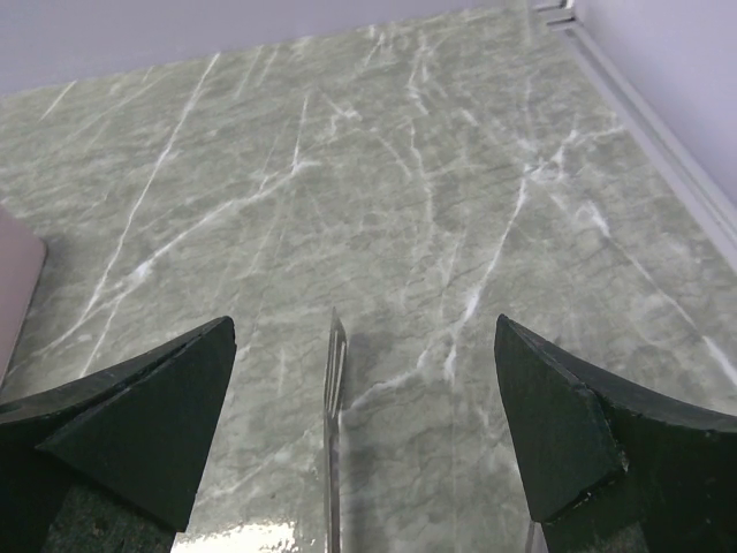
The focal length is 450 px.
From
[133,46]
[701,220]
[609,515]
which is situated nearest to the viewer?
[609,515]

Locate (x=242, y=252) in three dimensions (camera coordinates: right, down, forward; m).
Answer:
(-0.092, -0.014, 0.310)

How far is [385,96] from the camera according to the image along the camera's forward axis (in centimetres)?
39.6

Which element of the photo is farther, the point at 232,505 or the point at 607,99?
the point at 607,99

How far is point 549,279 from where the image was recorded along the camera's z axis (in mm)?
276

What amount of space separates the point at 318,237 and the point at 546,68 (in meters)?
0.261

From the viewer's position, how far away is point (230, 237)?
319mm

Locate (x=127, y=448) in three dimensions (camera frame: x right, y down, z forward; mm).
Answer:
(-49, 34, 88)

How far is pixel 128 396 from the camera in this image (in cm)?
8.9

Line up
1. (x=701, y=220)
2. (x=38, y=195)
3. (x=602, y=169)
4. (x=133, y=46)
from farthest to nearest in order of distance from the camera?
(x=133, y=46) → (x=38, y=195) → (x=602, y=169) → (x=701, y=220)

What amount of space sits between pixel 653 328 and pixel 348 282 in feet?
0.587

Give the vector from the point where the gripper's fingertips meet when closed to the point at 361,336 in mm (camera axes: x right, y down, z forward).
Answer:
(-4, 18, 116)

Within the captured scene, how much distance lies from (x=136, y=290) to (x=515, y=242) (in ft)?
0.828

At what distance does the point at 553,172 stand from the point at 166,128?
32.8 centimetres

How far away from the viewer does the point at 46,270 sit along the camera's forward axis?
1.046 ft

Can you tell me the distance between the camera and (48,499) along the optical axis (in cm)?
6.8

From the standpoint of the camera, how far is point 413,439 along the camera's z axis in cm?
23.0

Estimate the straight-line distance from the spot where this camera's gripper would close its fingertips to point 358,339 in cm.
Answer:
11.8

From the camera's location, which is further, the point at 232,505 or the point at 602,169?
the point at 602,169

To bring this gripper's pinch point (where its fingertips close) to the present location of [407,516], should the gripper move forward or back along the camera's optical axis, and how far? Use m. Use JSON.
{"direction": "forward", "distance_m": 0.062}

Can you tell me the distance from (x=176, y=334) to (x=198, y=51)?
32.8 cm

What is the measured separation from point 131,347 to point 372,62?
0.323 meters

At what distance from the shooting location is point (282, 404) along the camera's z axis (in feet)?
0.810

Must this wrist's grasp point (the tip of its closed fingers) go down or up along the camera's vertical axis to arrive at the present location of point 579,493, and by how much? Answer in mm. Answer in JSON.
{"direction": "down", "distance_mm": 24}

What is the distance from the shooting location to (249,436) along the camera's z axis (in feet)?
0.784

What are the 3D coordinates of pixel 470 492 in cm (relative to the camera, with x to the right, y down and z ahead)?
(4.4, 10.4, 21.4)

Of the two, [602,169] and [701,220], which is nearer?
[701,220]
